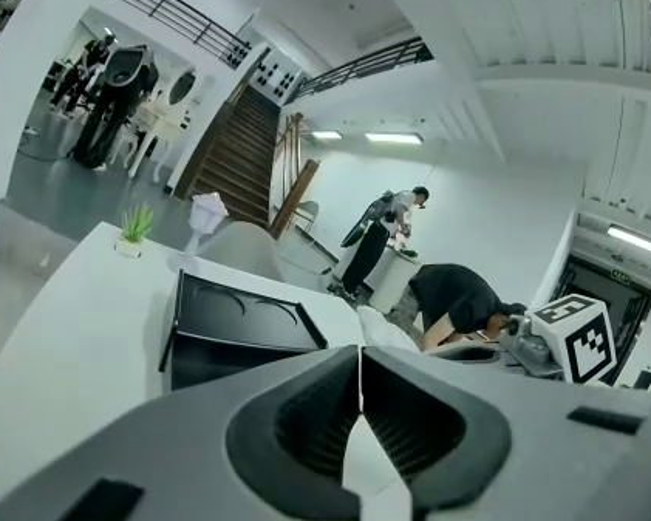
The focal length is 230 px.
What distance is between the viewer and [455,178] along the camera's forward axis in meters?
2.585

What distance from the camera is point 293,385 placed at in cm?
7.1

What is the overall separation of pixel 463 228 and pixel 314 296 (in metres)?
2.311

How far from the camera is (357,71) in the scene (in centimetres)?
320.7

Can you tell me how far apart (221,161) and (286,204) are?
1.219 meters

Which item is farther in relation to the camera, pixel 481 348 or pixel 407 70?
pixel 407 70

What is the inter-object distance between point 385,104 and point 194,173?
2.688 meters

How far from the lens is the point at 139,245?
431 millimetres

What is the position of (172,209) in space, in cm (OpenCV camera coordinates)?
(-156.2, -48.3, 214.8)

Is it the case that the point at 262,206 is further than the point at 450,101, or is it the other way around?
the point at 262,206

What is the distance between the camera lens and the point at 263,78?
16.586 feet

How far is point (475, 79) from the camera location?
1.403 metres

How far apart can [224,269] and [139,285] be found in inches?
9.58

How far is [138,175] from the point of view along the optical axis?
7.414 feet

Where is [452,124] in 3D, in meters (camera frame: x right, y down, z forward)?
(1.603, -1.734, 2.412)

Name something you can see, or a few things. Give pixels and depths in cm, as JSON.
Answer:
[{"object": "box", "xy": [235, 320], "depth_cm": 33.7}]

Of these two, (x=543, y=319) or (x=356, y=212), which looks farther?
(x=356, y=212)

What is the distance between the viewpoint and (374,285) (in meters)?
2.780
